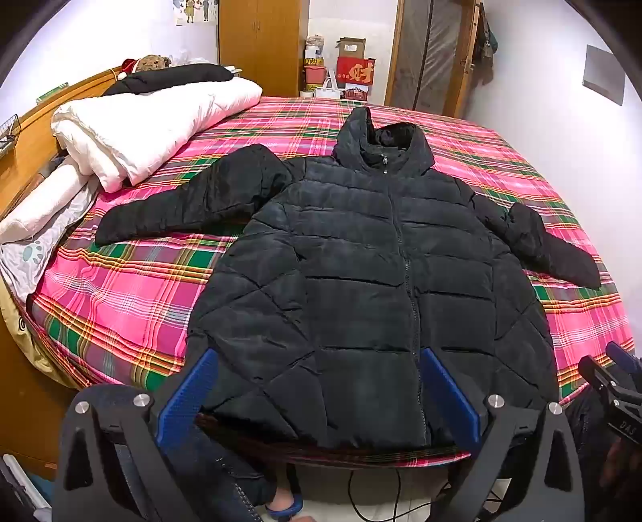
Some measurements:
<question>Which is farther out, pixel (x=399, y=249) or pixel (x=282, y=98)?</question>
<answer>Pixel (x=282, y=98)</answer>
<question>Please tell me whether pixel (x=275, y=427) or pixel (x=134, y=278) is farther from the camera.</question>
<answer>Pixel (x=134, y=278)</answer>
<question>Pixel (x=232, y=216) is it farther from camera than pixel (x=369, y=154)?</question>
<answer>No</answer>
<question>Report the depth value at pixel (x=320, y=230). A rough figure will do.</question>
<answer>0.34 m</answer>
